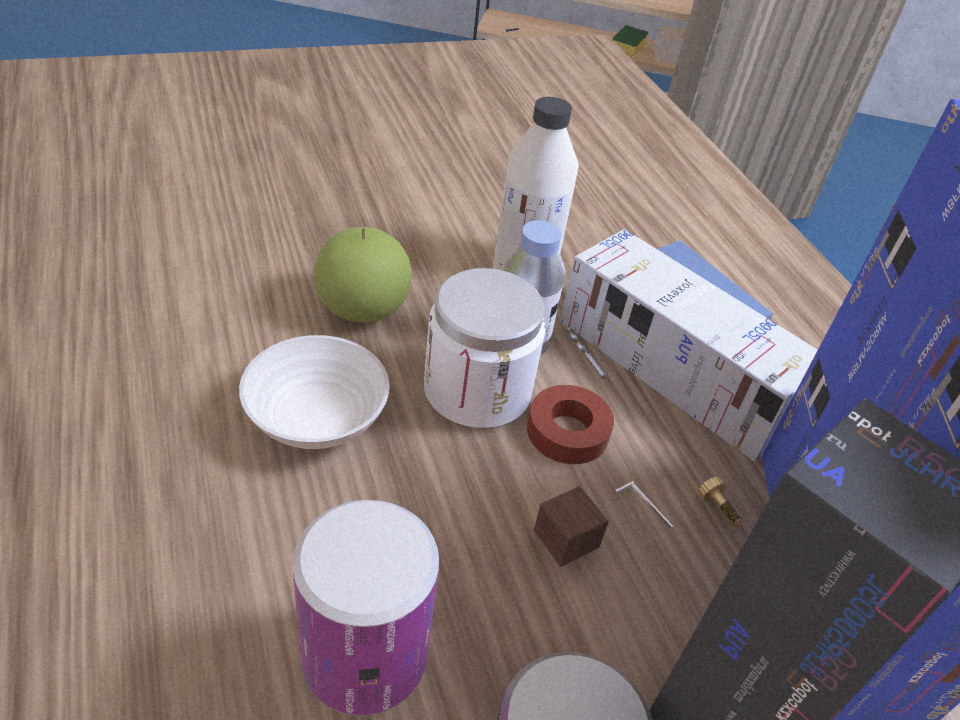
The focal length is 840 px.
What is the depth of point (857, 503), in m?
0.33
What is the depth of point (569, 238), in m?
0.83
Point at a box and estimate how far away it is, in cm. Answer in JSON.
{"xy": [686, 339], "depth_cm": 64.3}
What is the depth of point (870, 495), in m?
0.34
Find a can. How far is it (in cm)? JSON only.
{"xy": [364, 604], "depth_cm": 40.8}
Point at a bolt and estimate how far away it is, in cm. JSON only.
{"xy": [715, 494], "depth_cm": 60.6}
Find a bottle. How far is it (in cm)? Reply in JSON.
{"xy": [538, 177], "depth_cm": 69.0}
